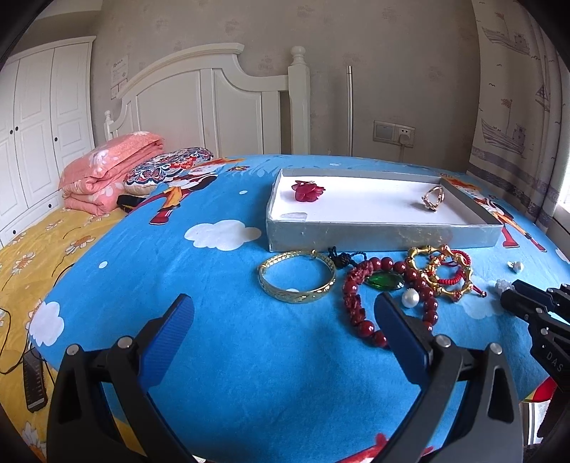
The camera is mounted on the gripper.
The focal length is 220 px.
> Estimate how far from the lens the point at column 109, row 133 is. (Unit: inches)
Looks like 46.4 inches.
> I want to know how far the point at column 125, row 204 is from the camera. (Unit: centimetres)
Approximately 68.0 centimetres.
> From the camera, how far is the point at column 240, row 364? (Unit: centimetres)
I'd say 11.3 centimetres.
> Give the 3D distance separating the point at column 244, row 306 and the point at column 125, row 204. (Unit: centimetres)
It comes to 80.2 centimetres.
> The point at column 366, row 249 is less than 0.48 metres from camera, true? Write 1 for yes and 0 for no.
1
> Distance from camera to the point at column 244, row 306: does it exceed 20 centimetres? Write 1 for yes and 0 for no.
0
